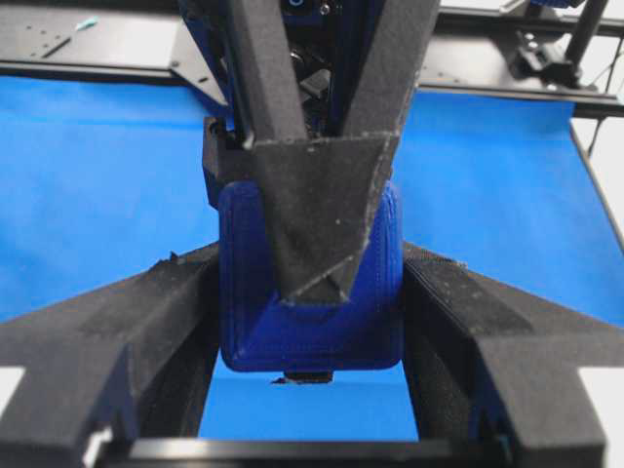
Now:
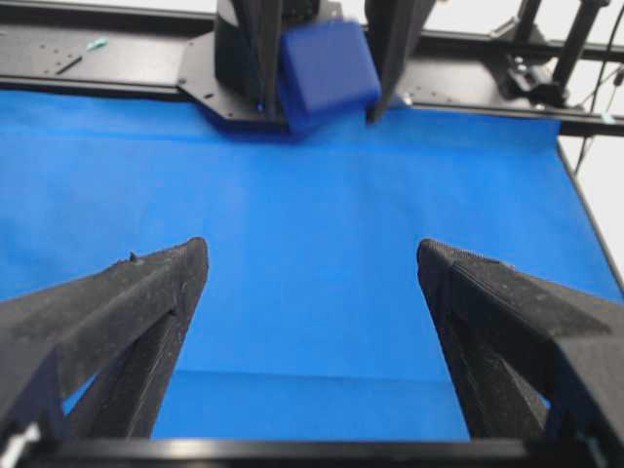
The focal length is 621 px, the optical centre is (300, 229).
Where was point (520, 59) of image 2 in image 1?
[530, 36]
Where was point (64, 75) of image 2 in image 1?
[52, 58]
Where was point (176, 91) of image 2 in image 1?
[169, 74]
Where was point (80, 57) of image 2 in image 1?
[68, 38]
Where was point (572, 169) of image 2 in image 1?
[585, 152]
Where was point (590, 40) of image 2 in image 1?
[606, 15]
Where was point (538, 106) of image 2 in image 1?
[550, 87]
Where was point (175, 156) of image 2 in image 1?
[168, 145]
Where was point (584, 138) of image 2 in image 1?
[598, 121]
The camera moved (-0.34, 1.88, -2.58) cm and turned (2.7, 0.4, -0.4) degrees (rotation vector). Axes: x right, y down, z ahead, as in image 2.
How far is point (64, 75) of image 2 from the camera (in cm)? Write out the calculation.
Same point in image 1: (52, 58)
Lens distortion: small
With the camera's turn undone = (52, 58) rotated by (-2.7, -0.4, 0.4) degrees = (51, 87)
Disparity in x = 51 − 64 = -13 px
Pixels from centre = 51 − 300 = -249 px
Depth = (focal length × move right − pixels from centre × move ahead) / disparity = (621 × (-0.34) − (-249) × (-2.58)) / (-13) = (-211.14 − 642.42) / (-13) = -853.56 / (-13) = 65.7 cm
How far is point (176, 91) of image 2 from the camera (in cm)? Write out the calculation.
Same point in image 1: (169, 74)
Lens distortion: small
With the camera's turn undone = (169, 74) rotated by (-2.7, -0.4, 0.4) degrees = (167, 104)
Disparity in y = 104 − 91 = 13 px
Pixels from centre = 104 − 229 = -125 px
Depth = (focal length × move down − pixels from centre × move ahead) / disparity = (621 × 1.88 − (-125) × (-2.58)) / 13 = (1167.48 − 322.5) / 13 = 844.98 / 13 = 65.0 cm
